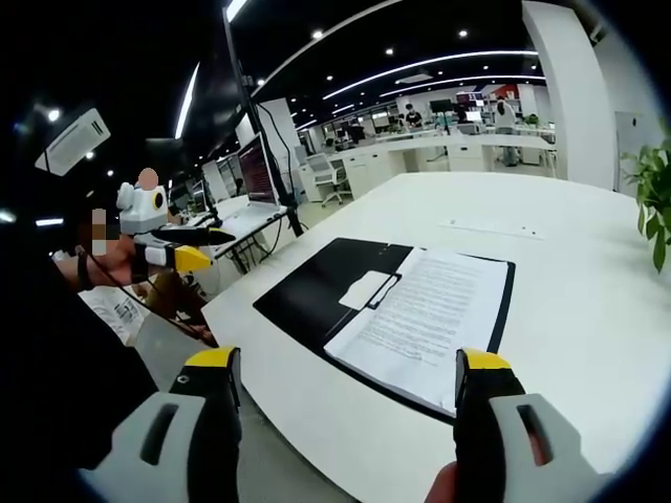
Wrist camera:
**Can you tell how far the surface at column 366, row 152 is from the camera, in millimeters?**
2651mm

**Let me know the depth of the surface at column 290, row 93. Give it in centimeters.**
408.9cm

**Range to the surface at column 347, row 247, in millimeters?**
595mm

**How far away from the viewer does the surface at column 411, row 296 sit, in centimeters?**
36.1cm

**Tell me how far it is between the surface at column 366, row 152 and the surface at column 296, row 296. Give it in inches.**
104.0in

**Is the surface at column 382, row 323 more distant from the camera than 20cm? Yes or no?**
yes

